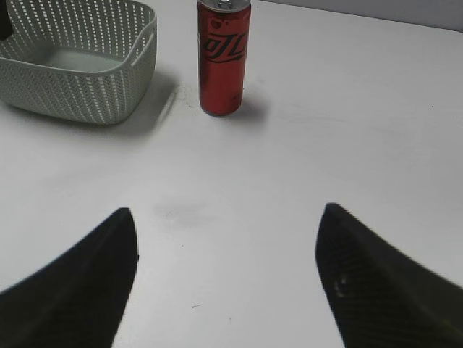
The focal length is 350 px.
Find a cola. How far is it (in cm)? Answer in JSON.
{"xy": [223, 57], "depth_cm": 37.8}
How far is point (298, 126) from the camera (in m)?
0.440
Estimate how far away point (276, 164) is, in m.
0.400
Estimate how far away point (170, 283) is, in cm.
31.2
